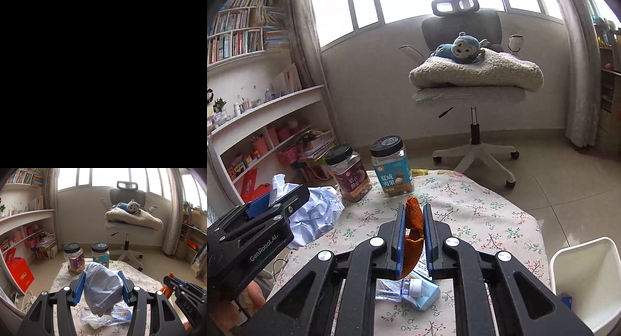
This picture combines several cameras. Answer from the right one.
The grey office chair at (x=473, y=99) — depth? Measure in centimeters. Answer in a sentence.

The z-distance from the camera to the grey office chair at (x=473, y=99) is 55.8 cm.

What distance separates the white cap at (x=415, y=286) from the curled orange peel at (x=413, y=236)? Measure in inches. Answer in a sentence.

distance from the white cap at (x=415, y=286) to the curled orange peel at (x=413, y=236) is roughly 6.5 in

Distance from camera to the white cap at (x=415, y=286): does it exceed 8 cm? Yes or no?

yes

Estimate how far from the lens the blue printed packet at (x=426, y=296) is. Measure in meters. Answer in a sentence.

From the lens, the blue printed packet at (x=426, y=296) is about 0.209 m away.

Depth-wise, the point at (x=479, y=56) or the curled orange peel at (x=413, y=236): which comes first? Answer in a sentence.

Between the point at (x=479, y=56) and the curled orange peel at (x=413, y=236), the lens is nearest to the curled orange peel at (x=413, y=236).

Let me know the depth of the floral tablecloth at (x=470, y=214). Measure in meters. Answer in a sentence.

From where the picture was taken, the floral tablecloth at (x=470, y=214) is about 0.374 m away.

